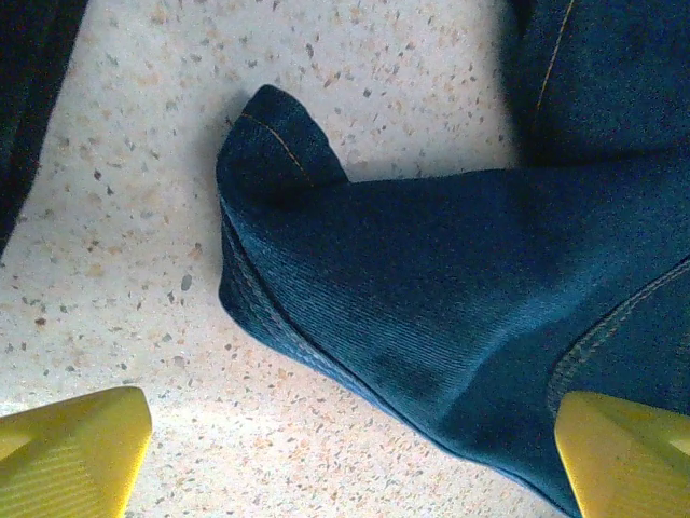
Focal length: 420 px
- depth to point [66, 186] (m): 0.11
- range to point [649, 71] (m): 0.16
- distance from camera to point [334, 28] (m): 0.14
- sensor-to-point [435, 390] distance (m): 0.15
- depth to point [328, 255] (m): 0.13
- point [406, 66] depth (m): 0.16
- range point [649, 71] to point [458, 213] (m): 0.10
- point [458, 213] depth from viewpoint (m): 0.14
